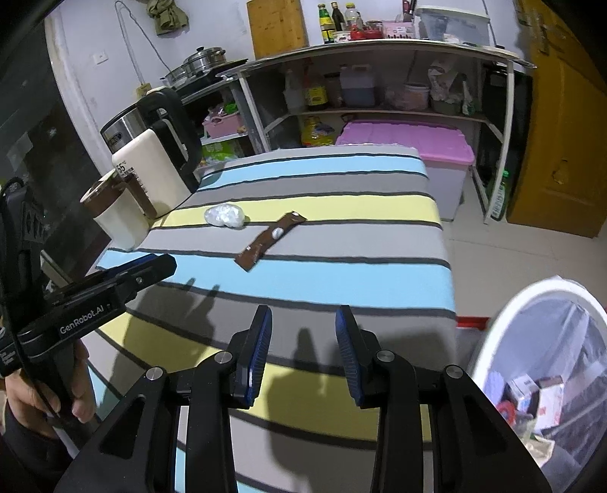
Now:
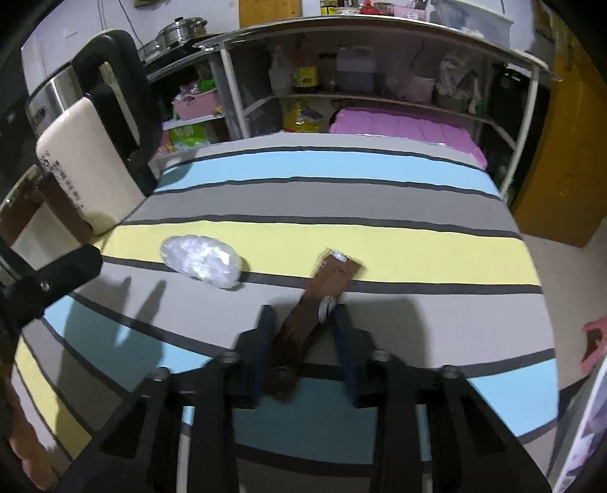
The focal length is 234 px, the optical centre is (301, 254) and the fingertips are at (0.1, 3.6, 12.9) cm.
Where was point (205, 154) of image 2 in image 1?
[230, 166]
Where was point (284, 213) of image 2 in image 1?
[272, 195]
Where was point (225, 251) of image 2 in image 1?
[236, 208]
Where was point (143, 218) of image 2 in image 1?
[190, 205]
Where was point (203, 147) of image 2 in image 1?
[229, 160]
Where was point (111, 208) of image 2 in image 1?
[168, 199]
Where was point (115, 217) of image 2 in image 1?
[171, 205]
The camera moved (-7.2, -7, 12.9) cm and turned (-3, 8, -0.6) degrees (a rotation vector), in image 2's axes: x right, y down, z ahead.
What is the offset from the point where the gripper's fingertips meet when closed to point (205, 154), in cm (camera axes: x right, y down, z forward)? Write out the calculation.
In image 1: (230, 166)
Lens distortion: too large to triangulate
Depth by eye ≈ 26.5 cm
Right of the camera ≈ -12.6 cm
Down from the camera ≈ -13.0 cm
From the fingertips = (right, down, depth) - fingertips = (-12.6, -13.0, 26.5) - (0.1, 3.6, 12.9) = (-12.7, -16.6, 13.6) cm
Would closing now pinch that exact spot? no
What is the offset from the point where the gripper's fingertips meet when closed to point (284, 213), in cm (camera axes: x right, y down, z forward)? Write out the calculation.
In image 1: (272, 195)
Lens distortion: small
Corrected for the turn = (272, 195) rotated by (3, -8, 0.6) degrees = (238, 179)
Disparity in x = 238 - 284 = -46 px
Pixels from centre = 238 - 301 = -63 px
Depth = (focal length · move right - pixels from centre · move ahead) / disparity = (234 · (-7.2) - (-63) · 12.9) / (-46) = (-1684.8 - (-812.7)) / (-46) = -872.1 / (-46) = 19.0 cm
Right of the camera = (x - centre x) · depth / focal length = (284 - 301) · 19.0 / 234 = -1.4 cm
Down from the camera = (y - centre y) · depth / focal length = (213 - 254) · 19.0 / 234 = -3.3 cm
From the fingertips = (right, down, depth) - fingertips = (-1.4, -3.3, 19.0) - (0.1, 3.6, 12.9) = (-1.5, -6.9, 6.1) cm
Would closing now pinch that exact spot? no
